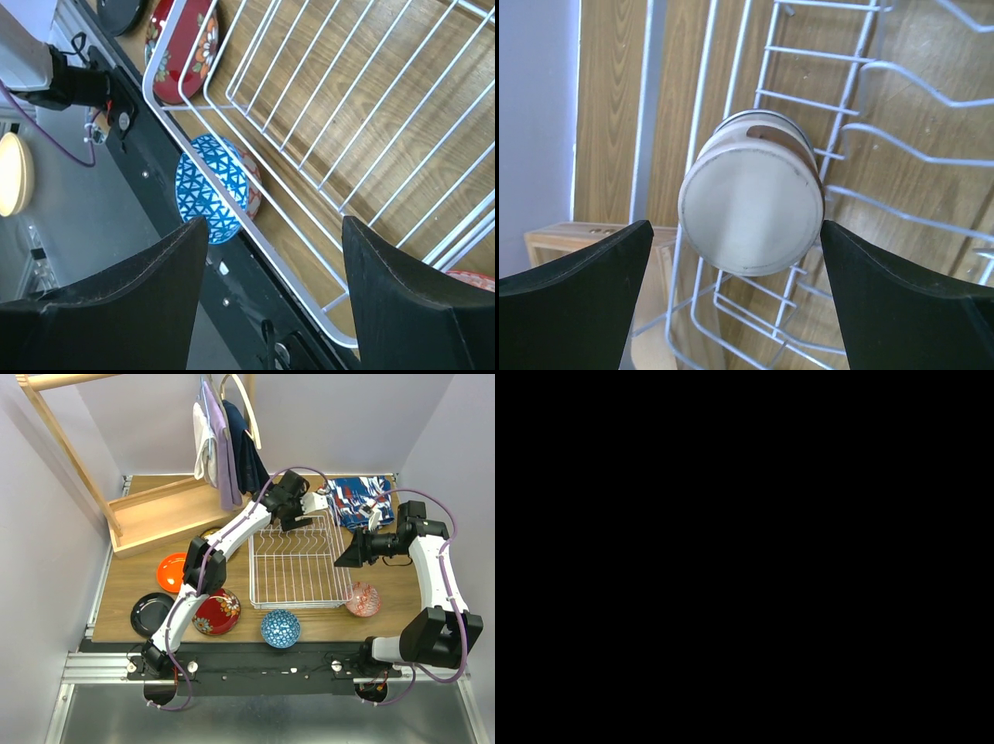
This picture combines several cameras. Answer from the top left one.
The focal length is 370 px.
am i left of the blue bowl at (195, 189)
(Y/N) N
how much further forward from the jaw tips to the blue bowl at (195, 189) 18.4 cm
